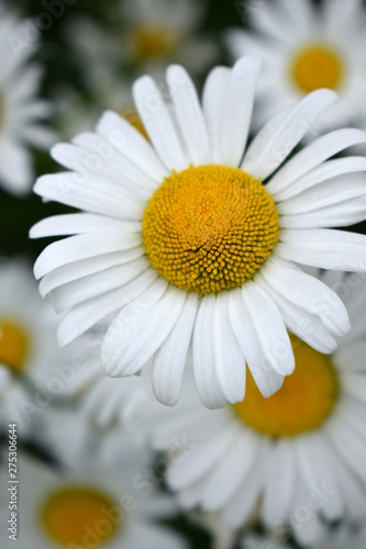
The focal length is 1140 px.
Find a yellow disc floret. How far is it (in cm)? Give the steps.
Pixel: (210, 227)
Edge pixels: (146, 249), (275, 205)
Size in pixels = √((275 − 146)² + (249 − 205)²) = 136 px
True size ≈ 2.0 cm
Distance = focal length × true size / size in pixels = 1140 × 2.0 / 136 = 16.8 cm
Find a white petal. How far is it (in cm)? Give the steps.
Pixel: (174, 355)
Edge pixels: (162, 403), (192, 292)
Size in pixels = √((192 − 162)² + (403 − 292)²) = 115 px
True size ≈ 1.7 cm
Distance = focal length × true size / size in pixels = 1140 × 1.7 / 115 = 16.9 cm
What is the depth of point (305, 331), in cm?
16.1
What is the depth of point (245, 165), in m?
0.178
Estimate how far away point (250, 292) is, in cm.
16.8
